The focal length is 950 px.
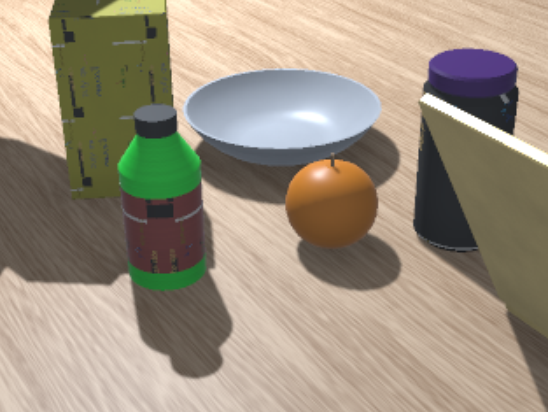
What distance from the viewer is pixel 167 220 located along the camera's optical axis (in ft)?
2.200

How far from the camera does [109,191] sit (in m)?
0.821

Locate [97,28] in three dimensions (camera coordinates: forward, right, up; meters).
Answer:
(0.749, -0.141, 0.141)

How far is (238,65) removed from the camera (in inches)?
43.09

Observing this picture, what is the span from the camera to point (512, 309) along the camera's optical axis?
0.668 meters

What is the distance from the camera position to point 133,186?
2.170 ft

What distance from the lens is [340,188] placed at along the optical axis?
0.710m

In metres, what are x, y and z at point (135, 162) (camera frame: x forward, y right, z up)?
(0.660, -0.097, 0.031)

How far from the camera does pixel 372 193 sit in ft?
2.377

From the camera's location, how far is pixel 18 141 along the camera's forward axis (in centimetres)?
92.7

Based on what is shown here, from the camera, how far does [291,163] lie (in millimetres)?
845

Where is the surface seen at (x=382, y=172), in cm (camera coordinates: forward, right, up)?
(85.9, 9.8, 3.0)
